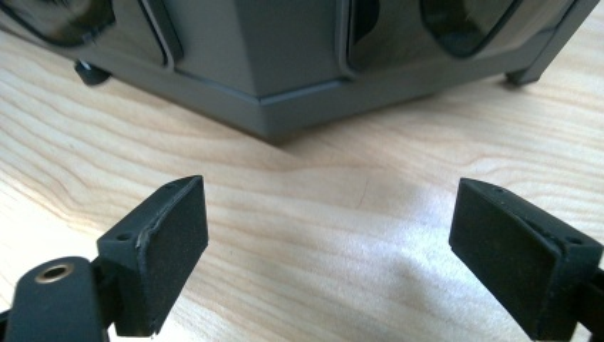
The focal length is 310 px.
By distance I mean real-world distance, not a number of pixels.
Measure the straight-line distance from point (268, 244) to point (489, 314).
roughly 8.6 centimeters
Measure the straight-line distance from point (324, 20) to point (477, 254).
roughly 7.8 centimeters
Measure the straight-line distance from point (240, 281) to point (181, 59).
roughly 8.7 centimeters
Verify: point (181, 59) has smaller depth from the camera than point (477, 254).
nope
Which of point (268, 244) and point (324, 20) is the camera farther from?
point (268, 244)
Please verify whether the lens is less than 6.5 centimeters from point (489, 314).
nope
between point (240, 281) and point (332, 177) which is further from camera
point (332, 177)
